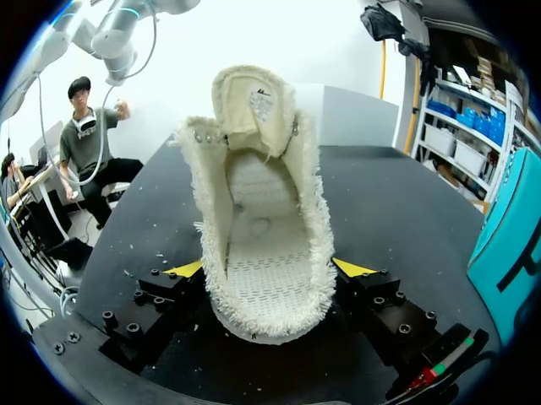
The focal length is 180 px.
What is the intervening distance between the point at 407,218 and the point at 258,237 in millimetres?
186

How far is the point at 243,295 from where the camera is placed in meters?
0.095

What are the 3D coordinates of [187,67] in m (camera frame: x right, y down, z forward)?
(-0.662, -1.040, 1.004)

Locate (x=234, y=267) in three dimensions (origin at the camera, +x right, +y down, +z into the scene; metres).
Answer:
(-0.025, 0.045, 0.114)

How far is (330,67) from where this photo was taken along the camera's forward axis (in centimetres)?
127.0

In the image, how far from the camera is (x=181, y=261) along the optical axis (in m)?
0.125

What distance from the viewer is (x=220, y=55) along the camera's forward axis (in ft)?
3.379

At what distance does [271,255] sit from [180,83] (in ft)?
5.014

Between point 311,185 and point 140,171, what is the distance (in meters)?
0.320

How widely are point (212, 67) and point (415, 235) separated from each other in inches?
61.35

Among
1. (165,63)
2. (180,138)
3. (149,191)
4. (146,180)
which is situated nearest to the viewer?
(180,138)

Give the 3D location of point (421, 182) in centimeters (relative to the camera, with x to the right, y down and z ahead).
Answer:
(30.2, -3.5, 26.6)

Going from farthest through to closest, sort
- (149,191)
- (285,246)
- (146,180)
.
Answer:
(146,180), (149,191), (285,246)

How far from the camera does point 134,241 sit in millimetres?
135

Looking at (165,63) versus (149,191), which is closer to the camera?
(149,191)

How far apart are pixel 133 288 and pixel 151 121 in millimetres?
1572

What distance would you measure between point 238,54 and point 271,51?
0.279 m

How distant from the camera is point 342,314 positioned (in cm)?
9.4

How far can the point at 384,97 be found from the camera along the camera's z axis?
4.671ft

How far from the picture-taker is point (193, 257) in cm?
13.0

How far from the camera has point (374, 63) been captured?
1243 millimetres

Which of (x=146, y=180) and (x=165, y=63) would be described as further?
(x=165, y=63)

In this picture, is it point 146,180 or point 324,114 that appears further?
point 324,114
